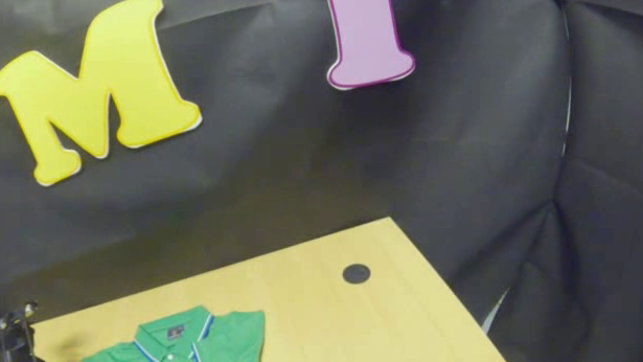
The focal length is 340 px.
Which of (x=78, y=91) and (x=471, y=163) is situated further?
(x=471, y=163)

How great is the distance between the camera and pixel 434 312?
0.50 m

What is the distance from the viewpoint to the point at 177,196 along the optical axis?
1.854 feet

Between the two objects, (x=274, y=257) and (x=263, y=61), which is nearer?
(x=263, y=61)

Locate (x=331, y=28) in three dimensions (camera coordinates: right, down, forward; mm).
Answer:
(19, -283, 489)

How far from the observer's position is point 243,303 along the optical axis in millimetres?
584

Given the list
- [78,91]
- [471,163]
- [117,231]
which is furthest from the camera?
[471,163]

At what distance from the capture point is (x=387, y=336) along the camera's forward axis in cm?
46.7

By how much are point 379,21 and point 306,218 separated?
0.45 m

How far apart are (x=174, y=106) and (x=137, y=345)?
501 millimetres

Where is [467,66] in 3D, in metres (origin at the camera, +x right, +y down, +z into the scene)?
(0.264, -0.257, 0.548)

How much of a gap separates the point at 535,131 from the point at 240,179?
60.8 centimetres

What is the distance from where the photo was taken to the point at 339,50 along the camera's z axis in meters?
0.51

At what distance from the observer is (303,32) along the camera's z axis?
1.592ft

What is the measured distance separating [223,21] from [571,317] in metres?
1.00

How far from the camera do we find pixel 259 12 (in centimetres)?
45.9

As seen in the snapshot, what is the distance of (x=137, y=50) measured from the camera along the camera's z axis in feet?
1.44

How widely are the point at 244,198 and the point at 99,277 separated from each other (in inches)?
15.51

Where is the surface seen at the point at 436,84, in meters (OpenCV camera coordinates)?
(0.204, -0.210, 0.564)

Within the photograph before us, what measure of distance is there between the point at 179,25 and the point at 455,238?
28.54 inches

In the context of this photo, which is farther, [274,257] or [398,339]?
[274,257]

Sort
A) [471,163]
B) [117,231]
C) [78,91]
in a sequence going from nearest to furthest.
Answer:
[78,91] → [117,231] → [471,163]

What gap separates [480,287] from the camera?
791 millimetres
